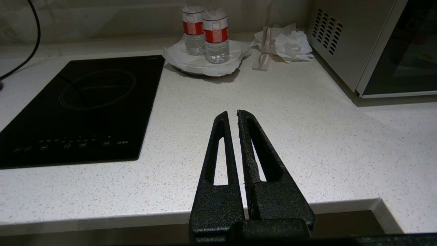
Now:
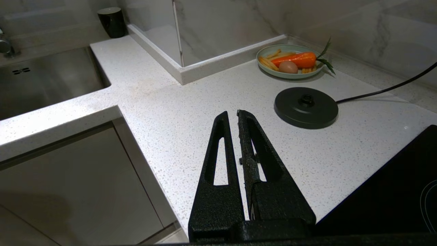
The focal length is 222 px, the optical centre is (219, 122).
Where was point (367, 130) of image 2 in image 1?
[201, 85]
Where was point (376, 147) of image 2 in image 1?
[205, 95]
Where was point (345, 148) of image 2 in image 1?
[183, 102]
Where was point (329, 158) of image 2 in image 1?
[169, 111]
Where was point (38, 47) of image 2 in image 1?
out of view
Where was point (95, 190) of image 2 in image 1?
out of view
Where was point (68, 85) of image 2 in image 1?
out of view
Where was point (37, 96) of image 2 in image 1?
out of view
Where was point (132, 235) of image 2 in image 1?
out of view
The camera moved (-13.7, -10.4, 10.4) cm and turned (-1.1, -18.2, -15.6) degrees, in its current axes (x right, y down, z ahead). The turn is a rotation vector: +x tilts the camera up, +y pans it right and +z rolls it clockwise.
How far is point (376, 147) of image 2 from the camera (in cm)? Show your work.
Match in image 1: (205, 95)
Lens distortion: small
Without the rotation = (205, 95) rotated by (1.1, 18.2, 15.6) degrees = (285, 97)
Disparity in x = 285 - 376 = -91 px
Pixels from centre = 285 - 219 = 66 px
Depth = (focal length · move right - pixels from centre · move ahead) / disparity = (222 · (-13.7) - 66 · 10.4) / (-91) = (-3041.4 - 686.4) / (-91) = -3727.8 / (-91) = 41.0 cm
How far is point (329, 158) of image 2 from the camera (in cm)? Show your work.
Match in image 1: (169, 111)
Lens distortion: small
Without the rotation = (169, 111) rotated by (1.1, 18.2, 15.6) degrees = (245, 104)
Disparity in x = 245 - 329 = -84 px
Pixels from centre = 245 - 219 = 26 px
Depth = (focal length · move right - pixels from centre · move ahead) / disparity = (222 · (-13.7) - 26 · 10.4) / (-84) = (-3041.4 - 270.4) / (-84) = -3311.8 / (-84) = 39.4 cm
